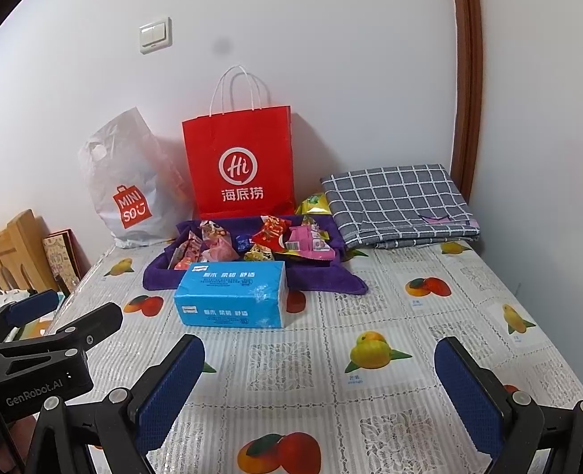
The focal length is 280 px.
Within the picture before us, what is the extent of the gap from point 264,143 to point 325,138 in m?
0.19

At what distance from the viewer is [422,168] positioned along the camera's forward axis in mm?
644

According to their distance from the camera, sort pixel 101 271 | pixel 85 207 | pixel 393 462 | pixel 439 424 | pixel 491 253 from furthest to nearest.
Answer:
pixel 85 207 > pixel 491 253 > pixel 101 271 > pixel 439 424 > pixel 393 462

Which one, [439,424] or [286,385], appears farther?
[286,385]

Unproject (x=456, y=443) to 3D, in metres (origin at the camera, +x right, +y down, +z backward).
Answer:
(0.163, 0.209, -0.184)

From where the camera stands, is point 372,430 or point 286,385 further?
point 286,385

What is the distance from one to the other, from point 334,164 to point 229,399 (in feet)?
1.93

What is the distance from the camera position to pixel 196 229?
2.004ft

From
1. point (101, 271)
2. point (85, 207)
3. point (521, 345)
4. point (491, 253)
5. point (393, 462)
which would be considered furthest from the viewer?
point (85, 207)

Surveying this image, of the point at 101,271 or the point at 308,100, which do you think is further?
the point at 308,100

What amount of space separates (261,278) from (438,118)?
24.66 inches

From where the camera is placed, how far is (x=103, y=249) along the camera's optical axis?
30.91 inches

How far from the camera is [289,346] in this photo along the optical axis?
1.113 ft

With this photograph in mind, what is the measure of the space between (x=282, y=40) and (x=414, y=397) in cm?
72.6

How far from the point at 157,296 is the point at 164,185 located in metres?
0.25

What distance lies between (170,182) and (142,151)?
0.10 metres

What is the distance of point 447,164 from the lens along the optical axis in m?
0.68

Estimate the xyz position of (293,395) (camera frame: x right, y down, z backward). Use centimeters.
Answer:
(-0.1, 17.3, -26.9)

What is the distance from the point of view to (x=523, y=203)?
451 mm

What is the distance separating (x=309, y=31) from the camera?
0.52 metres

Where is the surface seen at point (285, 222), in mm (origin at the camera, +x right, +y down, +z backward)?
(-10, -25, -489)

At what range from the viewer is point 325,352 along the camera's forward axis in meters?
0.32

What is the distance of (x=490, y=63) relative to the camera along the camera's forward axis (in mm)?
454
